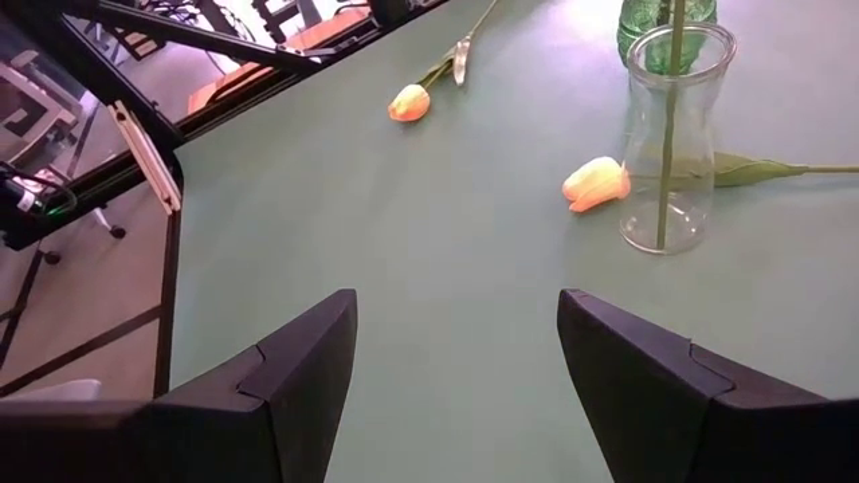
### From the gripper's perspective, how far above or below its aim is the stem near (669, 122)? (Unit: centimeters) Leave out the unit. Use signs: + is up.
+3.2

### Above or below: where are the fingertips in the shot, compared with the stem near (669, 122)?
below

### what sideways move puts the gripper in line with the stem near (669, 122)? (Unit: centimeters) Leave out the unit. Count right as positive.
+11.9

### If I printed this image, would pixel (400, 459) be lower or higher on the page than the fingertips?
lower

